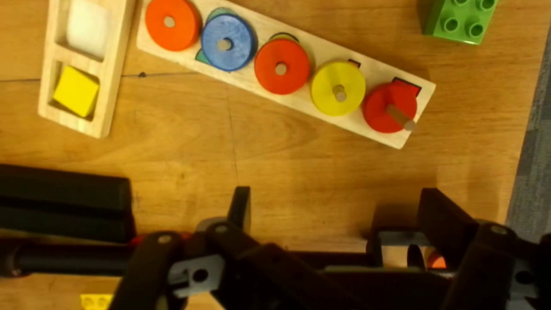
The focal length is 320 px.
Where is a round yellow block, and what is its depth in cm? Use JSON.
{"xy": [337, 86], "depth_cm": 21.8}
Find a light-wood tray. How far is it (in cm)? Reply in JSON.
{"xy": [62, 56], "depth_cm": 24.5}
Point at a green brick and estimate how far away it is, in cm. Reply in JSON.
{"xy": [459, 17], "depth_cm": 20.1}
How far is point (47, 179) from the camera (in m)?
0.29
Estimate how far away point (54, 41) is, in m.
0.24
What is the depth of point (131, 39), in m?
0.24
